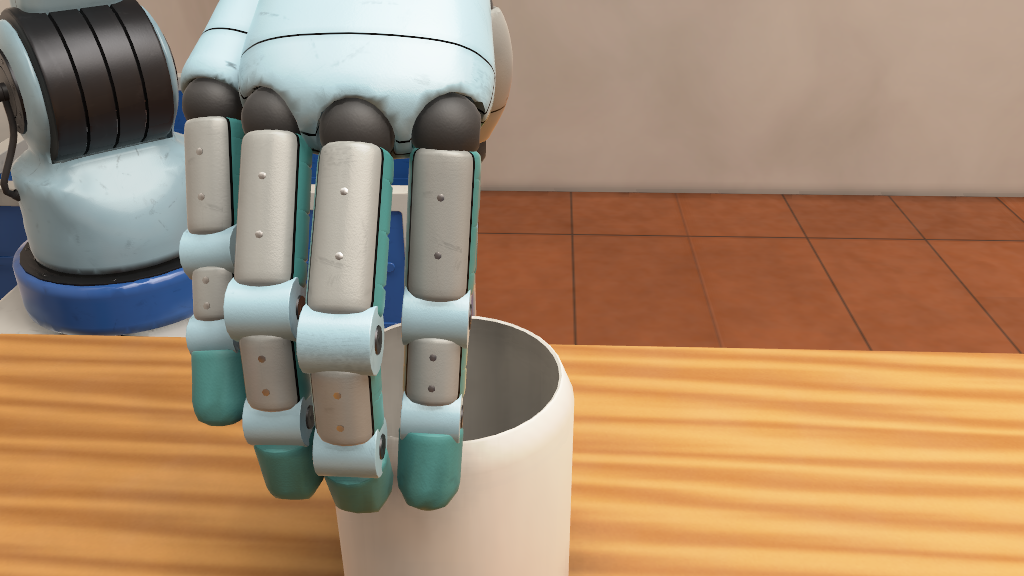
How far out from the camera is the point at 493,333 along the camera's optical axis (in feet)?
1.252

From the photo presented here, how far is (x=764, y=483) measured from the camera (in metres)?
0.464

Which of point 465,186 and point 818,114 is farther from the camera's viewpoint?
point 818,114

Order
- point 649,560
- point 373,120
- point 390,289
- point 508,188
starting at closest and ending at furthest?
1. point 373,120
2. point 649,560
3. point 390,289
4. point 508,188

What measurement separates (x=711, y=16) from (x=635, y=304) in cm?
90.6

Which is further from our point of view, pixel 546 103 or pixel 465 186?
pixel 546 103

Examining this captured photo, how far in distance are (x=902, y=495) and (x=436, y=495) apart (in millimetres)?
298

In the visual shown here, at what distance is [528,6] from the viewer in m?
2.497

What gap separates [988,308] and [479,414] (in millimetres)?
2046

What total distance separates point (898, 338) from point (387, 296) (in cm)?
138.9

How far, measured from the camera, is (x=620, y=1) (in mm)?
2479

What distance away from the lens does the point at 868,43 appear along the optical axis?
2.502 meters

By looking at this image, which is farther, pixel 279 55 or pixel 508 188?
pixel 508 188

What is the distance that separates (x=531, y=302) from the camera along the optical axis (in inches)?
84.46

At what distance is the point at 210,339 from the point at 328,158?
63 millimetres

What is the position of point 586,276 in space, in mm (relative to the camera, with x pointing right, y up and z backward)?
(188, 29, -2261)

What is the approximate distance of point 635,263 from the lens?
7.624ft

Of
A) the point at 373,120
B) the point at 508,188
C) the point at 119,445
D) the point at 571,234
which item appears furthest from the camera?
the point at 508,188

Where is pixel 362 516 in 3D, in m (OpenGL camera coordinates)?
(-0.054, -0.083, -0.326)

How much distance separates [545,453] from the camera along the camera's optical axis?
319 millimetres

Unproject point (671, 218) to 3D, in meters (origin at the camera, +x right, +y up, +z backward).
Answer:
(0.458, 0.200, -2.574)

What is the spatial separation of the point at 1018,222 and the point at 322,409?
2.743 m

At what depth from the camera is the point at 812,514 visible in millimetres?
444
